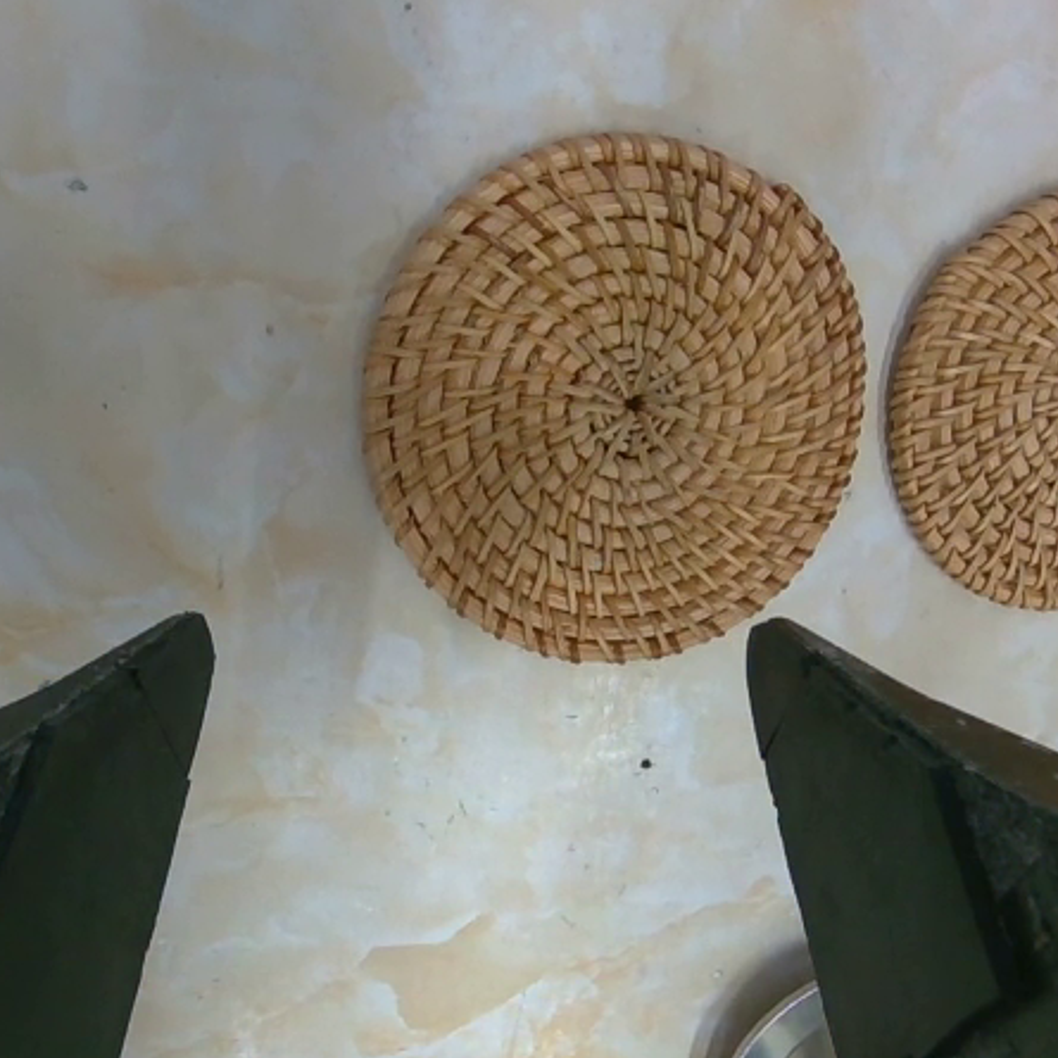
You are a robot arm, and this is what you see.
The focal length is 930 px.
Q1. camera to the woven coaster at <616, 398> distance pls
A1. 19 cm.

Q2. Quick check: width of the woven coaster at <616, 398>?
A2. 11 cm.

